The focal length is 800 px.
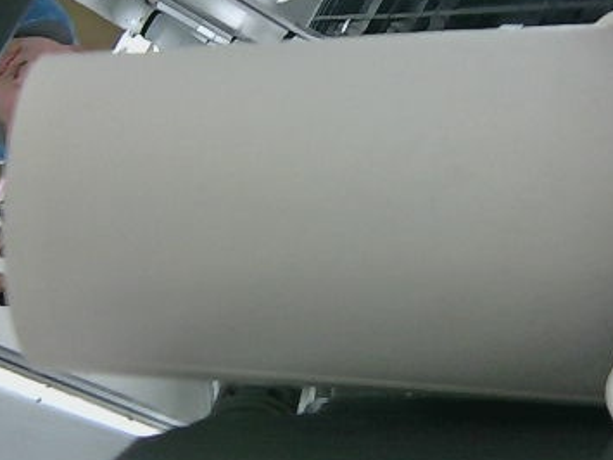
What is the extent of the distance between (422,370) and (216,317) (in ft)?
0.105

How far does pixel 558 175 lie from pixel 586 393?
0.034 metres

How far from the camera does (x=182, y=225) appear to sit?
0.121 m

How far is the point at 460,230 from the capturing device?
0.109 m

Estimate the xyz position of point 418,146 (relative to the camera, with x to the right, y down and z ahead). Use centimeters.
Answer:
(1.6, -1.2, 11.1)

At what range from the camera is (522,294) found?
0.357 feet

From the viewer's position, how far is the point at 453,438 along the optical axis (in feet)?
0.314

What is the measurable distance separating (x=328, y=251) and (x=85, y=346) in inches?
1.84

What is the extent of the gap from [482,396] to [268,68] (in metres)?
0.060

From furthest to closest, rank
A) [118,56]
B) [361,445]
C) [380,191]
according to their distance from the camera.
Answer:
[118,56], [380,191], [361,445]

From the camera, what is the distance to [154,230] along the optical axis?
122 millimetres

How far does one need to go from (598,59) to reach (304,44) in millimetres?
45

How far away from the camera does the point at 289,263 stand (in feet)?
0.384

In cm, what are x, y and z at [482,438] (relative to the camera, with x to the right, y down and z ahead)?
(2.1, 2.5, 9.7)

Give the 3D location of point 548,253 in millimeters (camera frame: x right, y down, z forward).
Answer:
(33, 3, 106)

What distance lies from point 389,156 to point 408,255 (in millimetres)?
14

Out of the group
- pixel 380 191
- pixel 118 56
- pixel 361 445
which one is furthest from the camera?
pixel 118 56

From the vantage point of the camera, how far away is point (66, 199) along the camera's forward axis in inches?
4.97

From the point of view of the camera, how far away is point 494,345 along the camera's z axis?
113mm

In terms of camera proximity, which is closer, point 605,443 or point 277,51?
point 605,443

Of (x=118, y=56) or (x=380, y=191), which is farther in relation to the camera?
(x=118, y=56)

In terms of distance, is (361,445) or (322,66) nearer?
(361,445)

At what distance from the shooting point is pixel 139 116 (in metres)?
0.125
